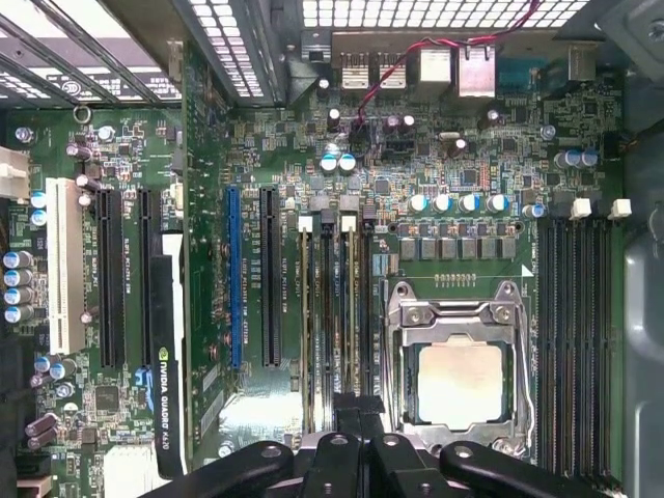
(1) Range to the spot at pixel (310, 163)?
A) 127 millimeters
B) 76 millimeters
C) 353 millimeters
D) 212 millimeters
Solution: D
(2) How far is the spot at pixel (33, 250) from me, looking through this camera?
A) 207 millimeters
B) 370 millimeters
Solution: A
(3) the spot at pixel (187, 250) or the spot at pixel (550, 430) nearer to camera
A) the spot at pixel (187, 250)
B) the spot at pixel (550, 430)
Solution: A
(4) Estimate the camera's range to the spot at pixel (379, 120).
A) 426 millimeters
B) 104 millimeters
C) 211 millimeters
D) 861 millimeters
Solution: C
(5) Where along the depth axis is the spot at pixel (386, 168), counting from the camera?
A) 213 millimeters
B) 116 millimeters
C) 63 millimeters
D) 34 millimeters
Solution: A
